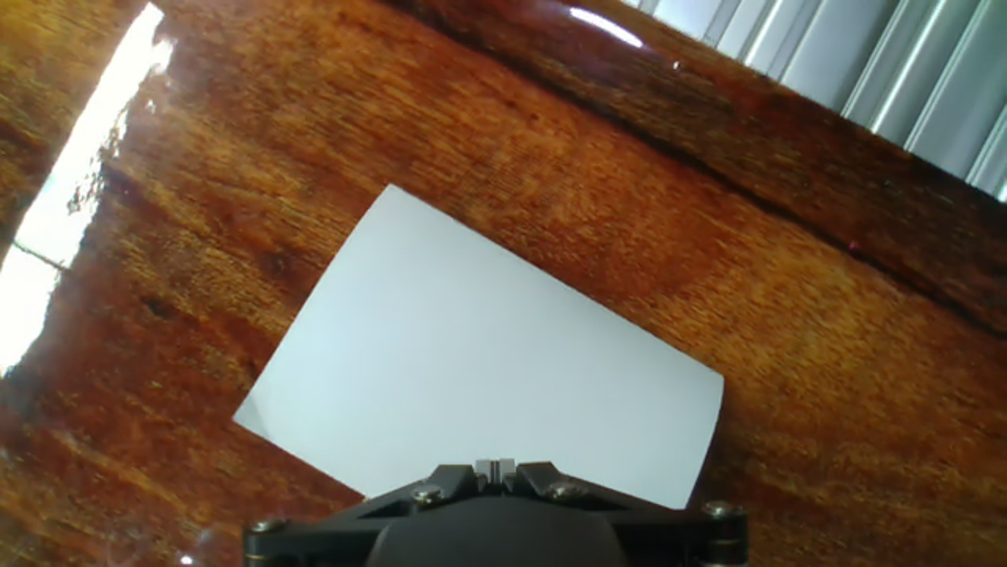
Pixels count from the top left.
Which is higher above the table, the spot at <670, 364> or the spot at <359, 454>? The spot at <359, 454>
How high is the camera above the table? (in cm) About 39.0 centimetres
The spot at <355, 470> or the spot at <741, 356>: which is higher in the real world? The spot at <355, 470>
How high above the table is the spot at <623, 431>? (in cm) About 4.1 centimetres
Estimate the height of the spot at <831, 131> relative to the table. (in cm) About 0.0 centimetres
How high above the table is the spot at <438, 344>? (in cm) About 3.6 centimetres
